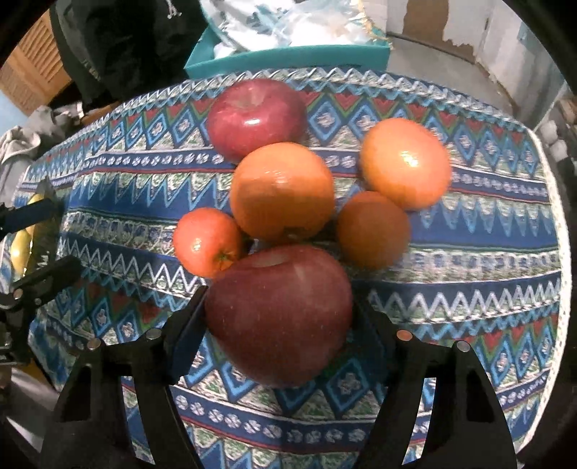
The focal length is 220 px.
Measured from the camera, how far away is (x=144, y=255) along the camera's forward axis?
0.544 ft

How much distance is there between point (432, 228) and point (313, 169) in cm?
10.8

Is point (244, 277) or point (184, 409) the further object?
point (184, 409)

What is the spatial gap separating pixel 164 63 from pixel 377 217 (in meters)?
0.65

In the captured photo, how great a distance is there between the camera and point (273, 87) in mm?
124

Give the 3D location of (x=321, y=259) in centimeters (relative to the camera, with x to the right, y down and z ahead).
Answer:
(1.8, 1.1, 9.4)

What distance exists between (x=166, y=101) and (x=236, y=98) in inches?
5.72

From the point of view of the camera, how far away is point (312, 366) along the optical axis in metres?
0.08

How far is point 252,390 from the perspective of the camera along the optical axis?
0.397 feet

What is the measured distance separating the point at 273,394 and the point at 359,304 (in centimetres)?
8.7

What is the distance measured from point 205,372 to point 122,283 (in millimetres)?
106

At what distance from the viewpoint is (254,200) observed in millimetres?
114

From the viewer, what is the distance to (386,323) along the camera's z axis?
0.08 metres

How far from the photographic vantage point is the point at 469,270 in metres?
0.12

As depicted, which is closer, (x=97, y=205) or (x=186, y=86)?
(x=97, y=205)

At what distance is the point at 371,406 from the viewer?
105 mm

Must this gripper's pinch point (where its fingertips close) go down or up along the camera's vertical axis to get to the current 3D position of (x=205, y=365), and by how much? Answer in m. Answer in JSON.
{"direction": "down", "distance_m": 0.057}

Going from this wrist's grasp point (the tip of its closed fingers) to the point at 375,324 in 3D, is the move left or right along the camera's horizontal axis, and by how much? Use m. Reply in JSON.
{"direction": "right", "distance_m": 0.037}

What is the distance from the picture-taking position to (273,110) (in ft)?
0.40

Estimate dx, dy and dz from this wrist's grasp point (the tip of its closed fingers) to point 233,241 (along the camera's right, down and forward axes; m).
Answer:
(-0.028, -0.031, 0.003)

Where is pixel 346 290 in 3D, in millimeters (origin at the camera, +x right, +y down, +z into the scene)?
(29, 24, 90)

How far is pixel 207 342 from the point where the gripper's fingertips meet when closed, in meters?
0.07

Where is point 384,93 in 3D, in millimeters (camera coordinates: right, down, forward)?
(98, -130, 161)

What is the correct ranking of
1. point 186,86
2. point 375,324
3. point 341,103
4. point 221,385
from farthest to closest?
point 186,86, point 341,103, point 221,385, point 375,324

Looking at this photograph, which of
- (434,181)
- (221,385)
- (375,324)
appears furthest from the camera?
(221,385)

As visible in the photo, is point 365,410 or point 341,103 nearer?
point 365,410
